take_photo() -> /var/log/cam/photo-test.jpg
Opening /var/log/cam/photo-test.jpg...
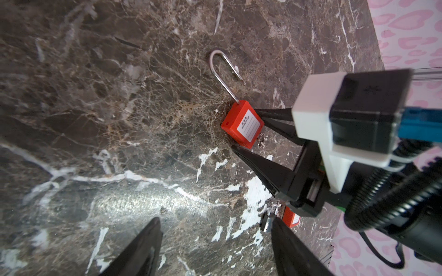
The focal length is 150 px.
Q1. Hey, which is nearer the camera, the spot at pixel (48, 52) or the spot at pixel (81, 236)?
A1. The spot at pixel (48, 52).

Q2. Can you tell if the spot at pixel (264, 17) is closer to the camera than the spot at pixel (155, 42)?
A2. No.

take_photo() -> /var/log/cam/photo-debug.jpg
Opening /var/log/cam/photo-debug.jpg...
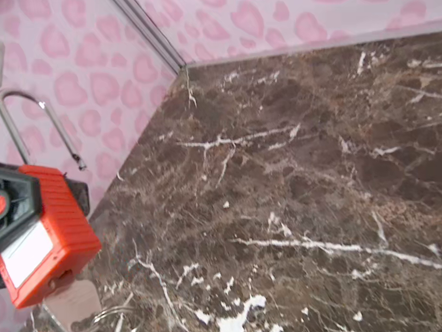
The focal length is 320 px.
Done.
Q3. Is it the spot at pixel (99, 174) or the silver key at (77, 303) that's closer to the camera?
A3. The silver key at (77, 303).

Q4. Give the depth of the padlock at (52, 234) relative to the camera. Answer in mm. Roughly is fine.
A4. Approx. 129 mm.

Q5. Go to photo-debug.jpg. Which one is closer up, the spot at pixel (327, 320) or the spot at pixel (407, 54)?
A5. The spot at pixel (327, 320).

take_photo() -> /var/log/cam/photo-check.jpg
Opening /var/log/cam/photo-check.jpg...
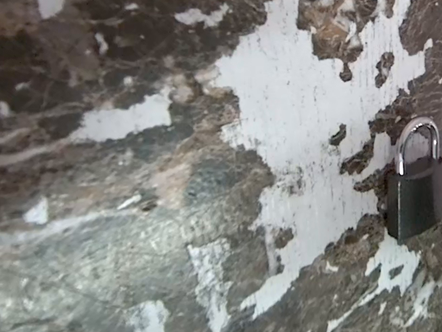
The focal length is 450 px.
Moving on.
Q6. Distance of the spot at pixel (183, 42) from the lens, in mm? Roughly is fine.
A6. Approx. 143 mm.

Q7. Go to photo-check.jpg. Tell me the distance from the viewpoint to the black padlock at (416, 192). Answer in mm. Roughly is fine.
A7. Approx. 189 mm.

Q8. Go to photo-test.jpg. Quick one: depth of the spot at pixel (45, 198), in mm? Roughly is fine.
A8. Approx. 113 mm.

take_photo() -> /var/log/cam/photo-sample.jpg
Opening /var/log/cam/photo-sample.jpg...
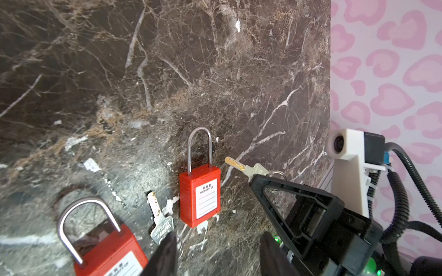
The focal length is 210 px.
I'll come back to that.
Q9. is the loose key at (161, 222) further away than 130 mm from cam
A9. Yes.

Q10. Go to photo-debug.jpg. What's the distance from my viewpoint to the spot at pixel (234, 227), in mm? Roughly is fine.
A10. Approx. 450 mm.

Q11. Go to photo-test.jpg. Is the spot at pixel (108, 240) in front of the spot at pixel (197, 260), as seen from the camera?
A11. Yes.

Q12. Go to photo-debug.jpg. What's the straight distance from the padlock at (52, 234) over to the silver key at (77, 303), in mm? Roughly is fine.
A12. Approx. 31 mm.

